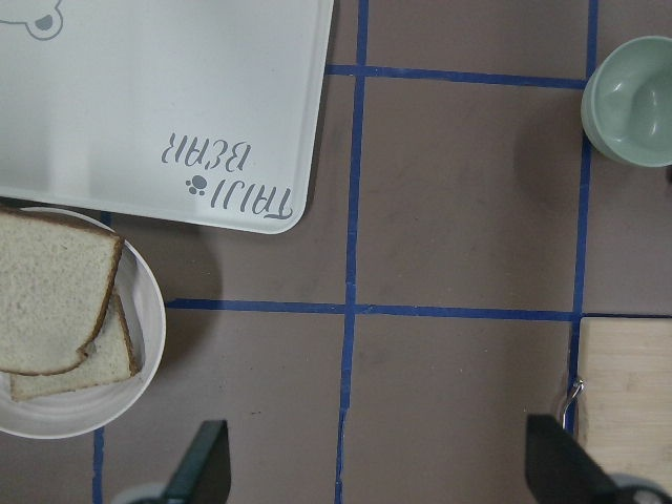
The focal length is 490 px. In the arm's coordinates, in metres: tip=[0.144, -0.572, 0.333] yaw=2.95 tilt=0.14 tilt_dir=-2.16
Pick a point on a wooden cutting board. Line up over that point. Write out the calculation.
Wooden cutting board: pixel (624, 420)
Going straight down, the gripper lands at: (333, 317)
Offset right in the picture ≈ 0.288 m
Offset up in the picture ≈ -0.111 m
Picture right, in the arm's axes = (cos(yaw), sin(yaw)) = (cos(2.95), sin(2.95)) = (-0.982, 0.190)
Picture up, in the arm's axes = (-sin(yaw), cos(yaw)) = (-0.190, -0.982)
Move = offset right · picture right + offset up · picture up = 0.288 · (-0.982, 0.190) + (-0.111) · (-0.190, -0.982) = (-0.262, 0.164) m
New position = tip + move = (0.144, -0.572) + (-0.262, 0.164) = (-0.118, -0.408) m
Distance to move = √((-0.262)² + 0.164²) = 0.309 m
Already lined up (within 0.02 m)? 0.309 ≥ 0.02, so no
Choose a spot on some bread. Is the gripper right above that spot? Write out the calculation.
Bread: pixel (57, 265)
Going straight down, the gripper lands at: (333, 317)
Offset right in the picture ≈ -0.230 m
Offset up in the picture ≈ 0.058 m
Picture right, in the arm's axes = (cos(yaw), sin(yaw)) = (cos(2.95), sin(2.95)) = (-0.982, 0.190)
Picture up, in the arm's axes = (-sin(yaw), cos(yaw)) = (-0.190, -0.982)
Move = offset right · picture right + offset up · picture up = -0.230 · (-0.982, 0.190) + 0.058 · (-0.190, -0.982) = (0.215, -0.101) m
New position = tip + move = (0.144, -0.572) + (0.215, -0.101) = (0.359, -0.673) m
Distance to move = √(0.215² + (-0.101)²) = 0.238 m
Lined up (within 0.02 m)? 0.238 ≥ 0.02, so no
